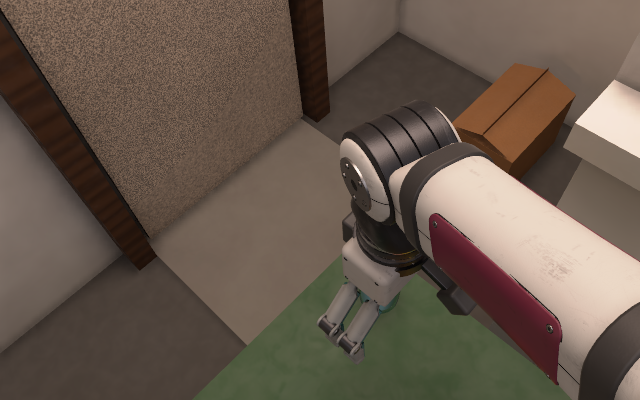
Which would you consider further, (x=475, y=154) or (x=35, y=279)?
(x=35, y=279)

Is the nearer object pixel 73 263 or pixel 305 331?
pixel 305 331

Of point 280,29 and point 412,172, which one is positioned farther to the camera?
point 280,29

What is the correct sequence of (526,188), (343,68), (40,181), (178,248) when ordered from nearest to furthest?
(526,188)
(40,181)
(178,248)
(343,68)

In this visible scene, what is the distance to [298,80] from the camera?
1868 mm

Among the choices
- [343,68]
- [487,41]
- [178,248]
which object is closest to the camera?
[178,248]

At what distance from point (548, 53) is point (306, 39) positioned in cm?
79.3

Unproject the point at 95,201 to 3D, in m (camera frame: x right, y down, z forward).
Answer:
(-0.575, 0.004, 1.420)

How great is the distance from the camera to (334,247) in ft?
5.651

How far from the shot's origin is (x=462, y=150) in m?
0.319

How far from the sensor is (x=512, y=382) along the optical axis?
700 millimetres

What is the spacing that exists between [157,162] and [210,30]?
404mm

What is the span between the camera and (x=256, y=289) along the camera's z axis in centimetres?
166.1

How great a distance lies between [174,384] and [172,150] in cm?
65.7

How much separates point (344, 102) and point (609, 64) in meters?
0.877

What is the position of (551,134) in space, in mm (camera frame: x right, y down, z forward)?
(746, -211, 1786)

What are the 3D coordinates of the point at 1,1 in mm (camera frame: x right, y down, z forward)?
(-588, -366, 1023)

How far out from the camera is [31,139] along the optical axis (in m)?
1.284

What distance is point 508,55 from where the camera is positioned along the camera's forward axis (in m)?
1.932

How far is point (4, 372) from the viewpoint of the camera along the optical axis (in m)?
1.581

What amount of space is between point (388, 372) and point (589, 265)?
51.7 cm

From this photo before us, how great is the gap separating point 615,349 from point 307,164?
171.1cm

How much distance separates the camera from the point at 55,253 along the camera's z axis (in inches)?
60.97
